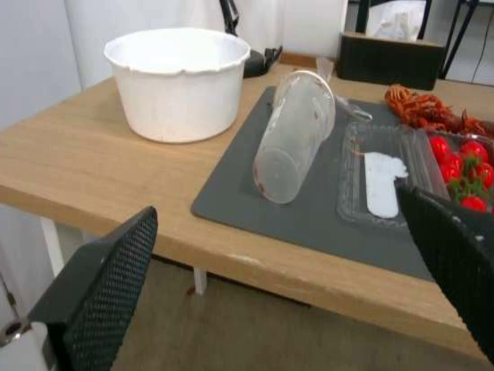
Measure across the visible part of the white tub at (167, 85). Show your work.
Real size: about 17.9 cm
Edge pixels: (117, 85), (241, 85)
Size in the image = 241 - 117 = 124 px
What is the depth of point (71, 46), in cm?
100.2
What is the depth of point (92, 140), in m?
0.439
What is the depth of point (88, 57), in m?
1.039
